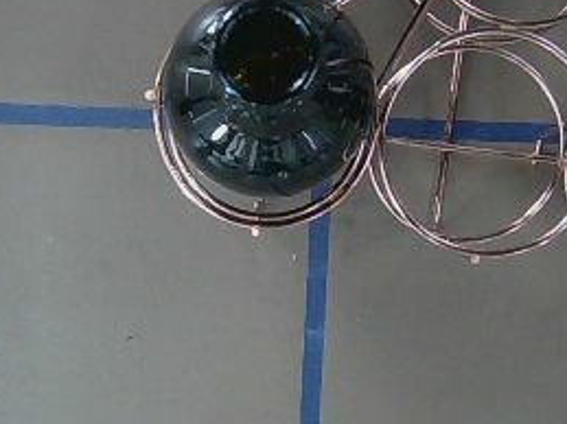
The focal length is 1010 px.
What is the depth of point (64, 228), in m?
0.50
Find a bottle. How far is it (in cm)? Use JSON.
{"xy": [265, 77], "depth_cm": 24.2}
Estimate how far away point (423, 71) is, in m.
0.49
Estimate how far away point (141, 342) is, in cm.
50.9
